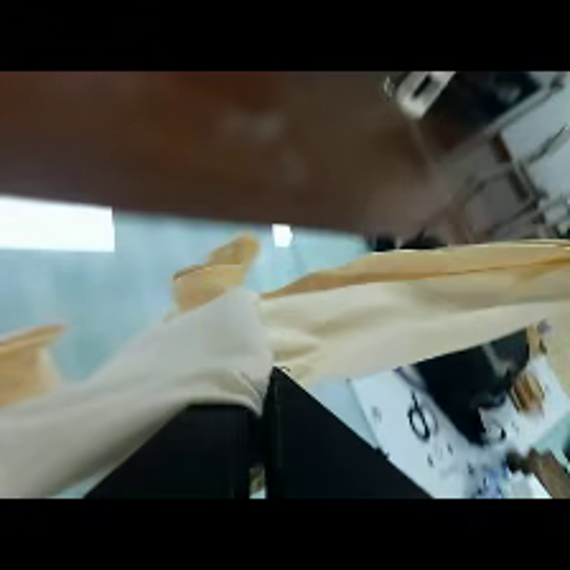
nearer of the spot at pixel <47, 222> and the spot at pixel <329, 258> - the spot at pixel <47, 222>
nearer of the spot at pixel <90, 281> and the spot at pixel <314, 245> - the spot at pixel <90, 281>
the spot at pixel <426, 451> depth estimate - 101.1 centimeters
